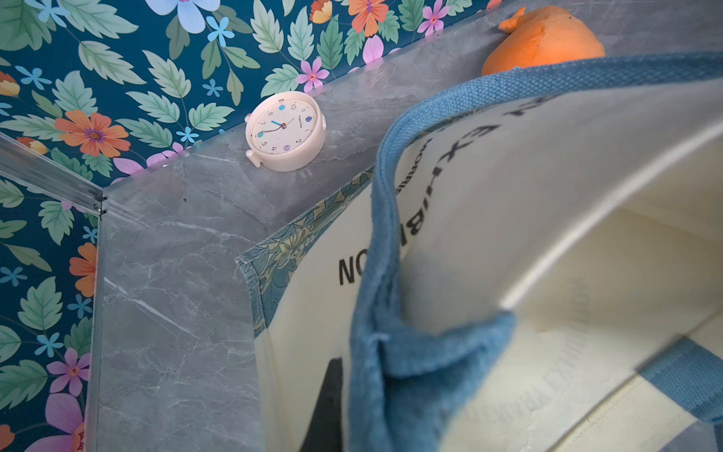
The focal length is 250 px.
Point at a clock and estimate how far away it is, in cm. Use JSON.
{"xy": [287, 121], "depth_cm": 41.0}
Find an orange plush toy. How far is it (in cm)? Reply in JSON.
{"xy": [548, 38], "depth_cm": 29.4}
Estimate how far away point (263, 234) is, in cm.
37.6
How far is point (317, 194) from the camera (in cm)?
38.7
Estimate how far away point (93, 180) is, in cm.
47.9
